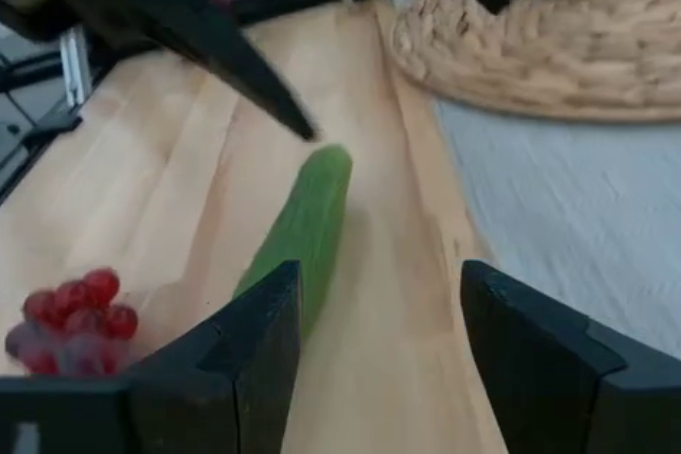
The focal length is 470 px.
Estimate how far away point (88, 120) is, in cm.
47.6
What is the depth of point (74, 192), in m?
0.370
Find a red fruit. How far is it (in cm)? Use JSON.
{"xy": [103, 281], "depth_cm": 22.9}
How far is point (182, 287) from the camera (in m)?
0.254
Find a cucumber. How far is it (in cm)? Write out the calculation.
Location: (305, 235)
Edges: (277, 218), (337, 250)
Size in pixels = √((337 − 277)² + (250 − 218)²) = 68 px
Physical size ≈ 3.3 cm
Depth = focal length × physical size / size in pixels = 470 × 3.3 / 68 = 22.8 cm
